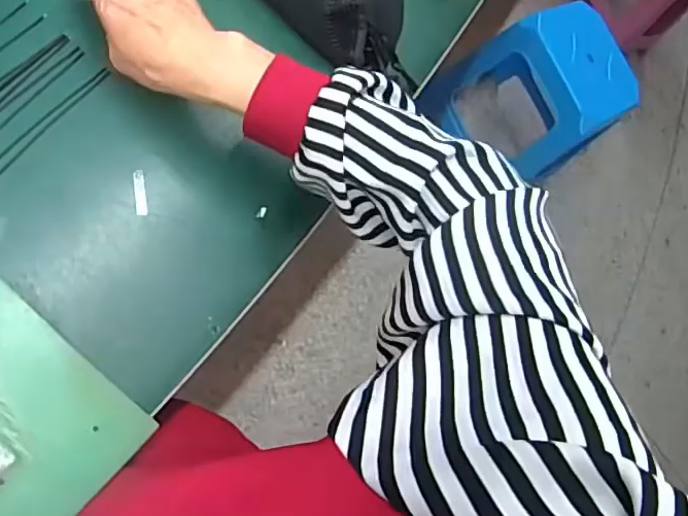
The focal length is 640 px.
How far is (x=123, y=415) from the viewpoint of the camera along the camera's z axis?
38.9 centimetres

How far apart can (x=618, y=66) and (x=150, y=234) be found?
1130 millimetres

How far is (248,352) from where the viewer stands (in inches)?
48.61

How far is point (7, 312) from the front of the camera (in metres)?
0.37

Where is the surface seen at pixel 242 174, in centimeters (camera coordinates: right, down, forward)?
(-7.6, -6.3, 47.1)

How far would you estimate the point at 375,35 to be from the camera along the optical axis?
0.51 metres

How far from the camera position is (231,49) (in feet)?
1.30

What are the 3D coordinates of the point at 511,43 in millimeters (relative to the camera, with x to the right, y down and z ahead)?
(361, -410, 1209)

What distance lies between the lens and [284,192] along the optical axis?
47.7 cm

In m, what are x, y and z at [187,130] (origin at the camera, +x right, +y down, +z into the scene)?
(-0.117, -0.096, 0.461)

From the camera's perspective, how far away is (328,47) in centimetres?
50.8

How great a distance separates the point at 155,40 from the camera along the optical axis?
1.296 ft

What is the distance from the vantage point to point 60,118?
0.42 metres

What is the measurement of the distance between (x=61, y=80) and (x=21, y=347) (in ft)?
0.66
